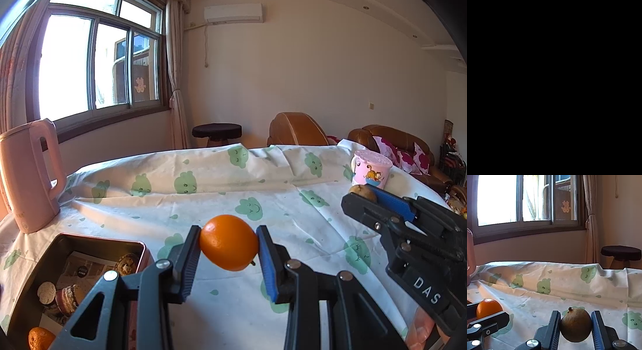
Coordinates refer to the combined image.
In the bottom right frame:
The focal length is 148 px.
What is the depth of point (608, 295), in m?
0.338
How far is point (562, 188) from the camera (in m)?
1.900
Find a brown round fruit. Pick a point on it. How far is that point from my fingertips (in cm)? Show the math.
Where the fingertips would meet: at (575, 317), depth ≈ 12.9 cm
Brown round fruit: at (576, 324), depth ≈ 10.4 cm
Forward = object depth - fingertip depth = 10.4 - 12.9 = -2.5 cm
Right of the fingertips ≈ 0.0 cm
Down from the fingertips ≈ -0.2 cm
Distance = √(forward² + right² + down²) = √((-2.5)² + 0.0² + (-0.2)²) = 2.5 cm
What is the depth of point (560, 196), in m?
1.881
